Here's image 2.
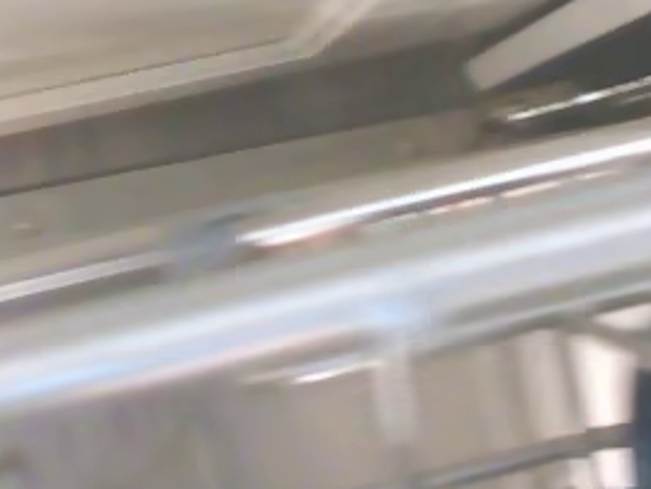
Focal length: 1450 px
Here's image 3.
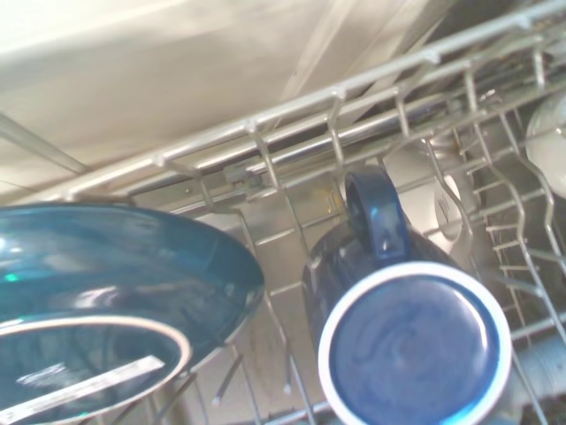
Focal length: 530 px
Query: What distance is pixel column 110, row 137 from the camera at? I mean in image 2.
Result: ~77.2 cm.
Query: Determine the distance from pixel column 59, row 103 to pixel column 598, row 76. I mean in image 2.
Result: ~25.5 cm.
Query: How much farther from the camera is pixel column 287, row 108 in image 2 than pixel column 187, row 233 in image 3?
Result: 57.5 cm.
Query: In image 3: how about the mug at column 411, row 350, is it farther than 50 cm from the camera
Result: No.
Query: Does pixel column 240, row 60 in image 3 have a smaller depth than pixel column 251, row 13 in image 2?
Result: Yes.
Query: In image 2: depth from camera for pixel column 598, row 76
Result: ~62.2 cm.
